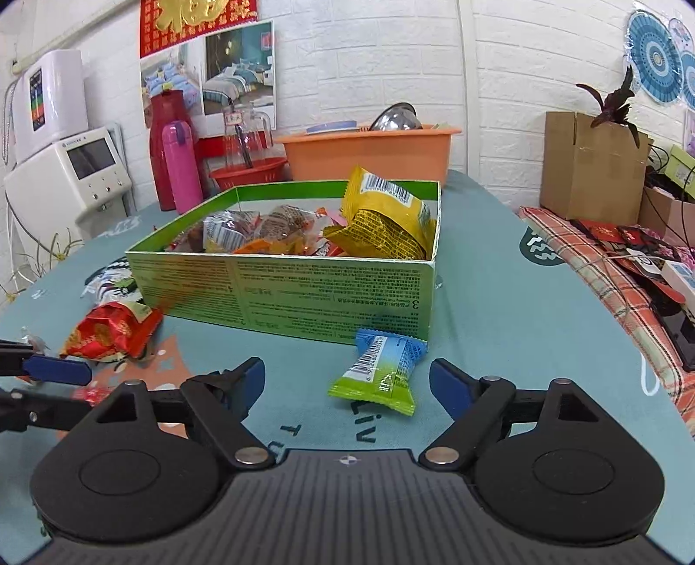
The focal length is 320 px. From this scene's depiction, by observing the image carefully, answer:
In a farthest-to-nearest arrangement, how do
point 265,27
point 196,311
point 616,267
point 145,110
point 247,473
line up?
point 145,110 → point 265,27 → point 616,267 → point 196,311 → point 247,473

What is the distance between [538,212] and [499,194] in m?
0.123

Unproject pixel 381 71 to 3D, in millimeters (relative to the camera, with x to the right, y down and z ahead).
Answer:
(72, -484, 631)

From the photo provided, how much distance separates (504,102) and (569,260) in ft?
1.380

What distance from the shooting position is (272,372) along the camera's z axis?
0.211 metres

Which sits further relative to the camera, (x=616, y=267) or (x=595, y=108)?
(x=595, y=108)

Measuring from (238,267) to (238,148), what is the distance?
0.563 m

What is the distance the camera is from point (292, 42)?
0.602m

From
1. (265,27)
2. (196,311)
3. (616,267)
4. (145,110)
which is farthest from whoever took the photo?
(145,110)

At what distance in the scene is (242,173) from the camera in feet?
1.975

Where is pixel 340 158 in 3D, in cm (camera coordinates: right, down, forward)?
(-1.6, -20.0, 50.1)

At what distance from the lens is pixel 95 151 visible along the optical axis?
2.114ft

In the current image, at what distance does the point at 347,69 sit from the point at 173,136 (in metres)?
0.413

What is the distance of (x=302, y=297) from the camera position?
0.714ft

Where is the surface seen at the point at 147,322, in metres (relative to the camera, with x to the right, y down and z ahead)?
(-0.180, 0.036, 0.245)

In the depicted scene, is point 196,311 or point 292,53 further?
point 292,53

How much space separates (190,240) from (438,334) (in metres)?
0.266

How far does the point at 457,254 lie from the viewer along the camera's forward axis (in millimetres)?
341

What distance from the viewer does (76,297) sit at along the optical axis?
33.4cm

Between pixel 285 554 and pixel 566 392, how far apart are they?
86 millimetres

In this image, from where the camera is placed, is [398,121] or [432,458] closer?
[432,458]

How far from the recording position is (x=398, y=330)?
21.2cm

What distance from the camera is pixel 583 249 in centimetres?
48.8
